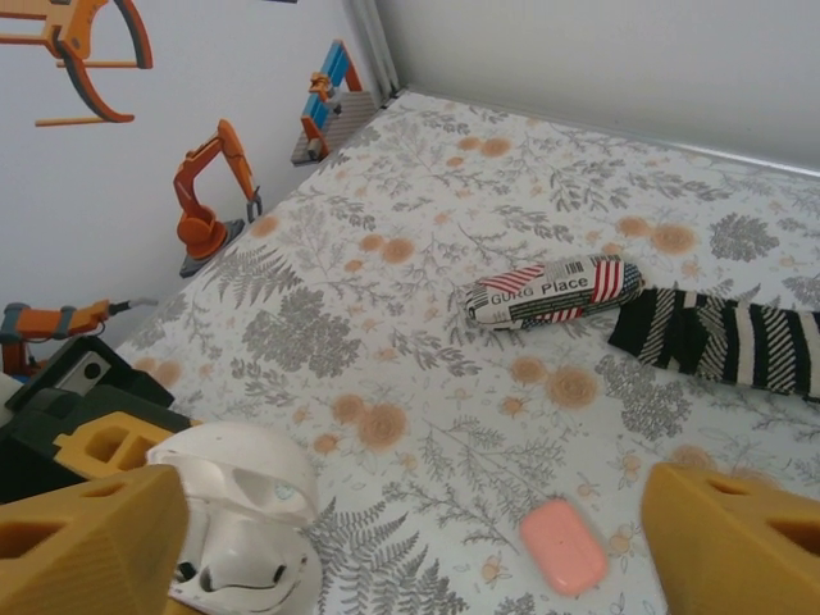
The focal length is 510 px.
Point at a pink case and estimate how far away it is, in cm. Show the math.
Position in the image: (565, 550)
Edge pixels: (539, 563), (590, 531)
Size in pixels = sqrt((590 - 539)**2 + (563 - 531)**2) = 60 px
Actual size ~ 4.2 cm
Distance = focal length * actual size / size in pixels = 510 * 4.2 / 60 = 35.7 cm
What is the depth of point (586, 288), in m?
0.46
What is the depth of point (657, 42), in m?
0.56
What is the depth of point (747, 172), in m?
0.53
